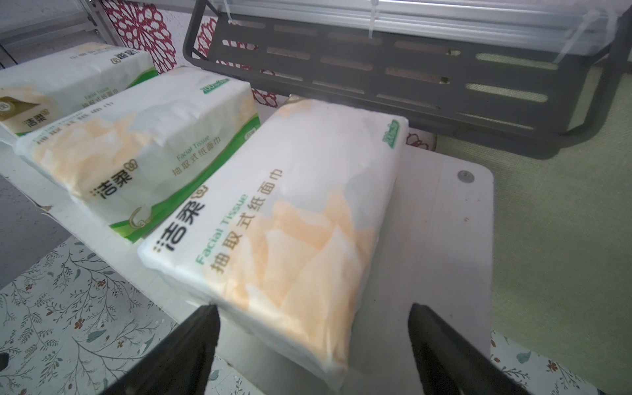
depth to point column 410, row 319:
4 inches
which nearer point column 324, row 285 or point column 171, row 110:
point column 324, row 285
farthest of the skewed end pack @ column 290, row 222 and point column 60, row 148:
point column 60, row 148
spatial distance point column 324, row 285 to the skewed end pack @ column 290, row 222:
1 inch
